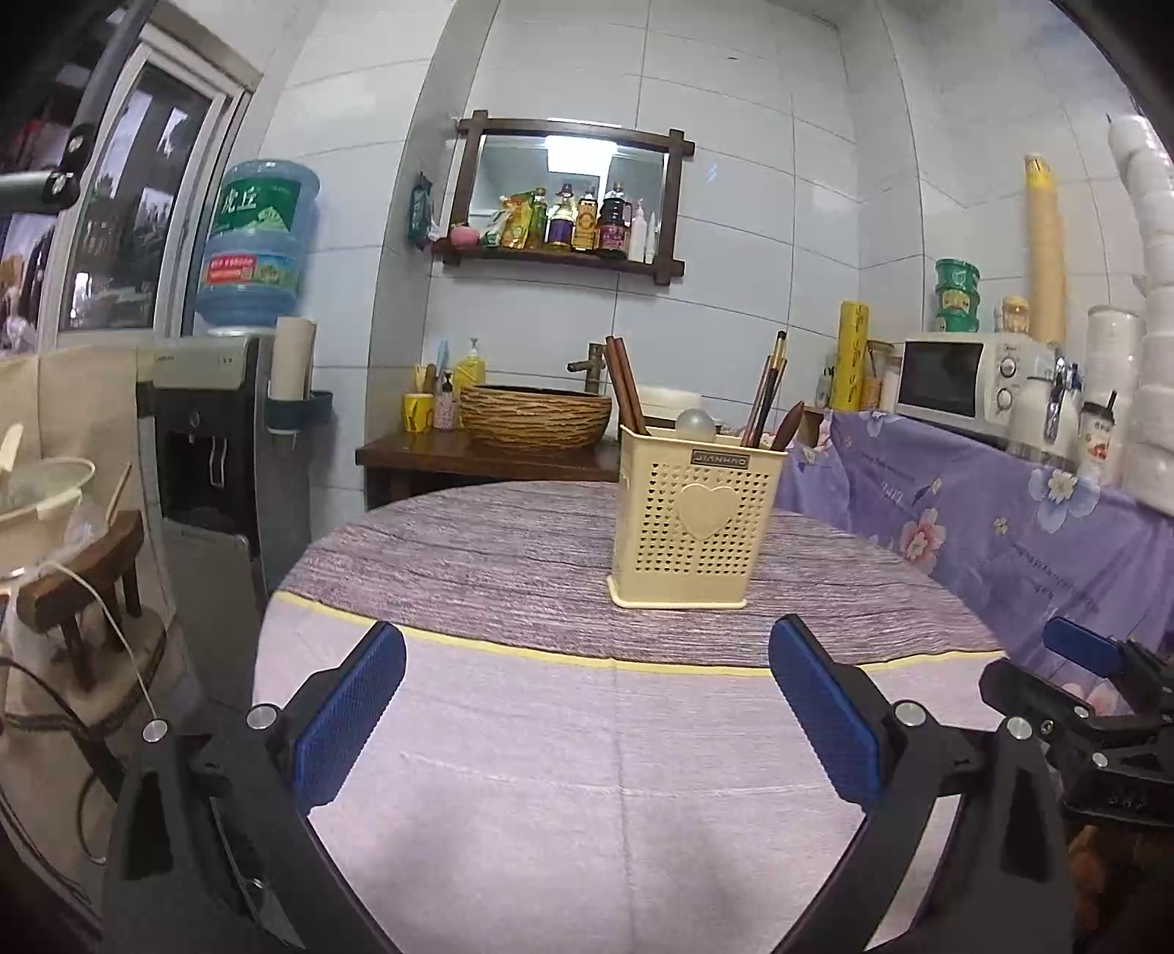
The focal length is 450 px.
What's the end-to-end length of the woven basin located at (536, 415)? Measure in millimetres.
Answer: around 358 mm
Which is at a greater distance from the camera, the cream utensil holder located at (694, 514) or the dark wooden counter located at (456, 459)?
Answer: The dark wooden counter is farther.
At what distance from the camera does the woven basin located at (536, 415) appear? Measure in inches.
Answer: It's 38.2 in away.
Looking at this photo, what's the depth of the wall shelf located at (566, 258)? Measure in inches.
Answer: About 48.0 in from the camera.
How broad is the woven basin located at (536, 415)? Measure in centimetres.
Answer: Around 14.0 cm across.
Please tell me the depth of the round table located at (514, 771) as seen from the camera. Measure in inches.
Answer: About 8.1 in from the camera.
